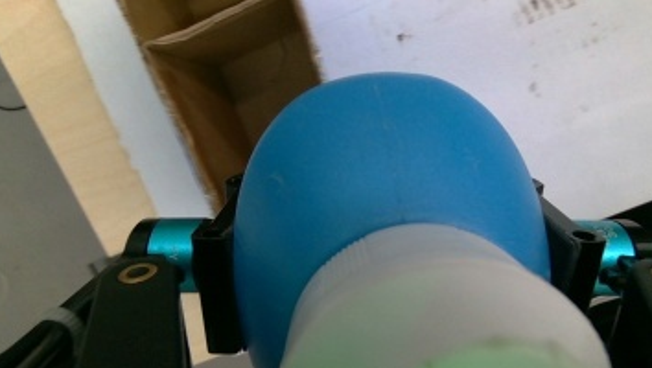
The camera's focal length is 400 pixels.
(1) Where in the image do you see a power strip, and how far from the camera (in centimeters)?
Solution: not in this picture
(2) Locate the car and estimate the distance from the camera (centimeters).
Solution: can't see any car
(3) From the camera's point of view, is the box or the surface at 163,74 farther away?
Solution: box
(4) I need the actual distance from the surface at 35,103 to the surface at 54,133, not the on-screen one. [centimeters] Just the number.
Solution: 3.5
